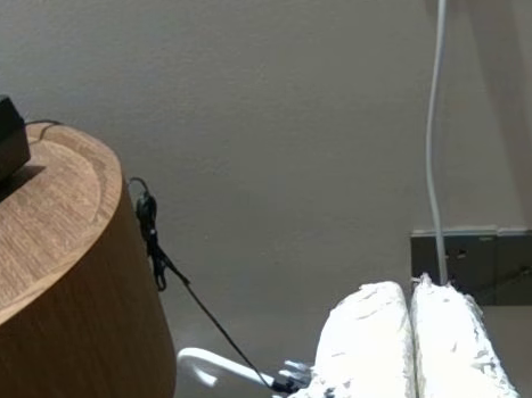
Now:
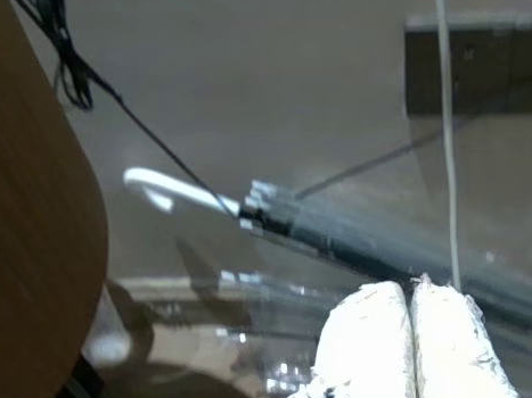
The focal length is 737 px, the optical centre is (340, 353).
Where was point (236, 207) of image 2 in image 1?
[271, 380]
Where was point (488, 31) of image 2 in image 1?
[475, 236]
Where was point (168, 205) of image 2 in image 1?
[212, 381]
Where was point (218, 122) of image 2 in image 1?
[260, 310]
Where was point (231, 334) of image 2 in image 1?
out of view
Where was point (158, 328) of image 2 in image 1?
out of view
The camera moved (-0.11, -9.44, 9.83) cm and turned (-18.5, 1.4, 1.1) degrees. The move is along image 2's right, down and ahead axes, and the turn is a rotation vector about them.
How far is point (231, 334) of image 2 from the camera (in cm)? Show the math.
Match in image 1: out of view, so can't triangulate
Depth by eye ≈ 91.5 cm
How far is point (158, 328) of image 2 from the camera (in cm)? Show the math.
Match in image 1: out of view, so can't triangulate
Depth by eye ≈ 93.3 cm
